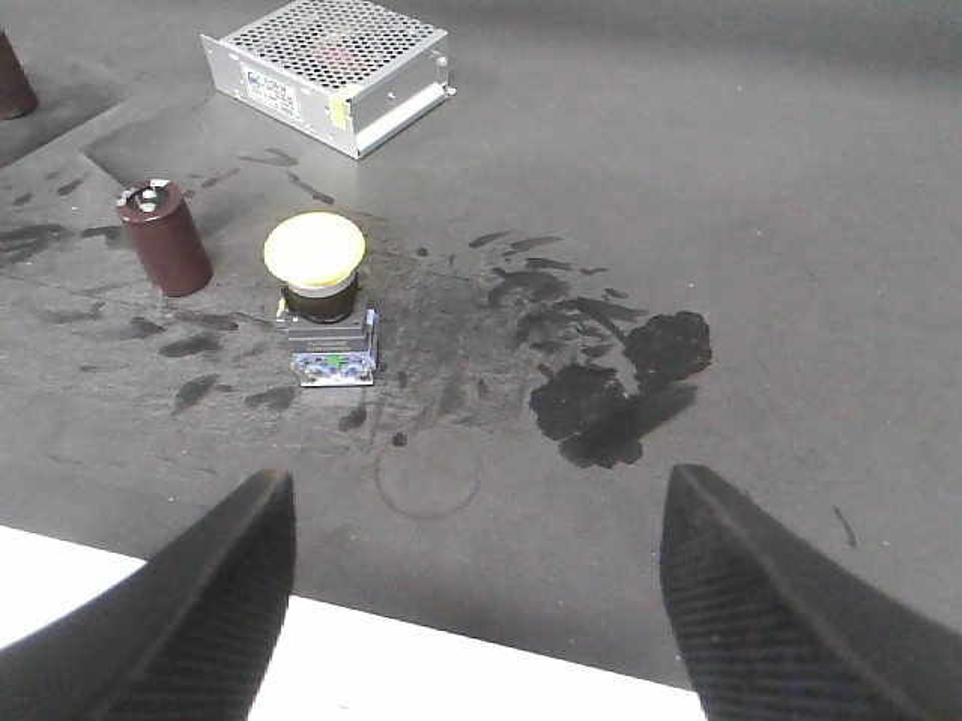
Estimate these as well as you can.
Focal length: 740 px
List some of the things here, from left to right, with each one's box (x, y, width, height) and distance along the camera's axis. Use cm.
- dark brown cylinder: [117, 179, 95, 118], 33.9 cm
- perforated metal power supply: [201, 0, 253, 158], 44.5 cm
- dark brown cylinder: [281, 275, 78, 48], 30.4 cm

